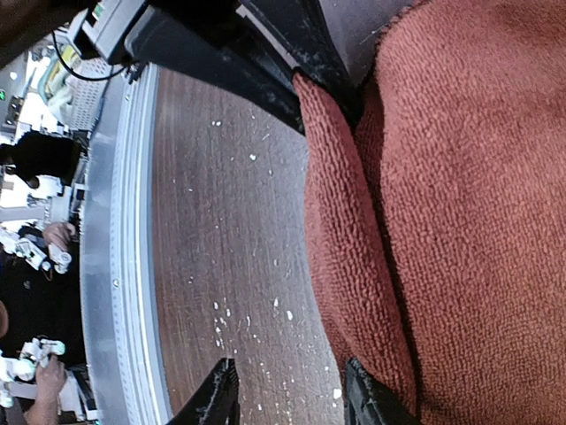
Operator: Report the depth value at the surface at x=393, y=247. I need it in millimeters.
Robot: Close to 75mm.
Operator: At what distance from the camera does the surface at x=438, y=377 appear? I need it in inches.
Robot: Roughly 2.5in from the viewpoint.
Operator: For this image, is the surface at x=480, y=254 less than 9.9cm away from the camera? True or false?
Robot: true
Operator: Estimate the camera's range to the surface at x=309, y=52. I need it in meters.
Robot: It's about 0.082m away.
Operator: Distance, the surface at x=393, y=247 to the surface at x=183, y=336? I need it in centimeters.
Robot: It comes to 18.1cm.
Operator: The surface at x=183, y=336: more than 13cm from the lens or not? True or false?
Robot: true
